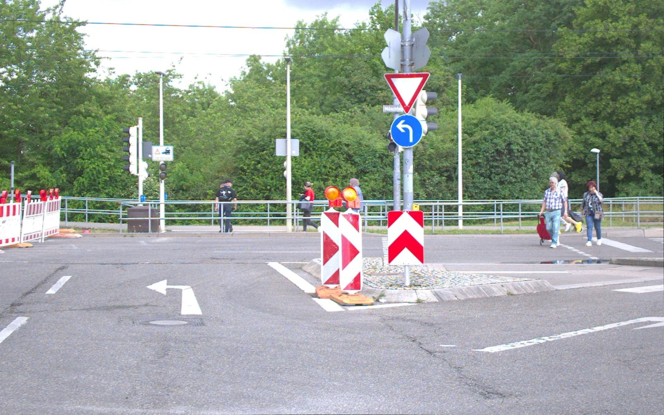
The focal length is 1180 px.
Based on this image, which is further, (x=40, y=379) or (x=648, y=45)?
(x=648, y=45)

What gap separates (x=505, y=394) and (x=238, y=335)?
13.8 feet

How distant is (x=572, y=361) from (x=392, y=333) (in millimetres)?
2543

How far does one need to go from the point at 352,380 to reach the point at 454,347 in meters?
2.35

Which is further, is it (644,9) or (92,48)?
(644,9)

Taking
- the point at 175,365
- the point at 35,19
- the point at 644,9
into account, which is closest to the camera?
the point at 175,365

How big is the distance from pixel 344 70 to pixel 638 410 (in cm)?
6659

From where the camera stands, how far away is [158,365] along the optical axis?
1032cm

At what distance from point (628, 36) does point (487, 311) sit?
191 ft

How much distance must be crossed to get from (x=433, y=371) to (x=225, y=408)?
7.67 feet

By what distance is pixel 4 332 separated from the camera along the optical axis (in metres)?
12.4

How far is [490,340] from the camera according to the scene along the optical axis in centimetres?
1237

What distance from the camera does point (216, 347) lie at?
11454 mm

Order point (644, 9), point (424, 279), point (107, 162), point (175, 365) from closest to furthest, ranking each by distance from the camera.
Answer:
point (175, 365), point (424, 279), point (107, 162), point (644, 9)

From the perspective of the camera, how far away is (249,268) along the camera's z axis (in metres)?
21.6

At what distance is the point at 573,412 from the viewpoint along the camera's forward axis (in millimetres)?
8434

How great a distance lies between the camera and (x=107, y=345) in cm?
1150

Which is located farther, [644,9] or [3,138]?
[644,9]

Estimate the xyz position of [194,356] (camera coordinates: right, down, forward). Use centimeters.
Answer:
(-125, 141, 1096)

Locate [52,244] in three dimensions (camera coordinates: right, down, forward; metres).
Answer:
(-6.95, 1.02, 29.67)

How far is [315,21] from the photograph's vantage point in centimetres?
7828

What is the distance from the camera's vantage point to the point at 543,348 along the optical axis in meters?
11.7

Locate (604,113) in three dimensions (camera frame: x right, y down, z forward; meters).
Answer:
(17.71, -5.72, 76.39)
